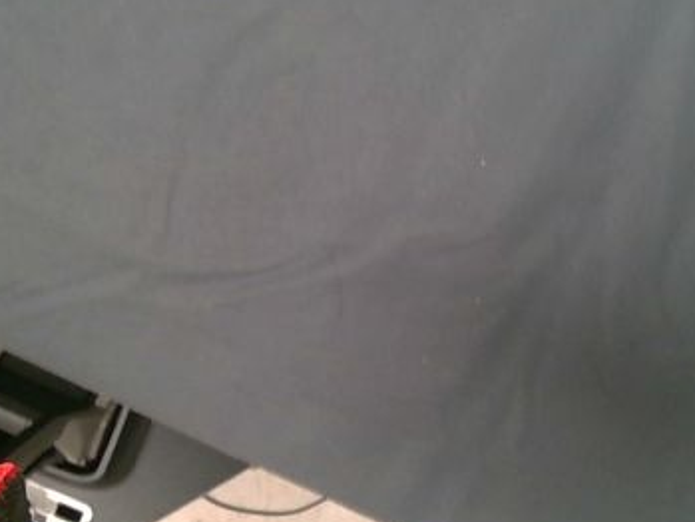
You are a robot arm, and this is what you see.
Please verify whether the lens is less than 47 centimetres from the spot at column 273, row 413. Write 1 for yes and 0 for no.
1
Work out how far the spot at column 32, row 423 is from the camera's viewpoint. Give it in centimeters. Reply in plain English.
About 86.6 centimetres from the camera.
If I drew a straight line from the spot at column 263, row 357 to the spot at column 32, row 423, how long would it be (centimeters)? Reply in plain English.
Around 63.7 centimetres, point to point.
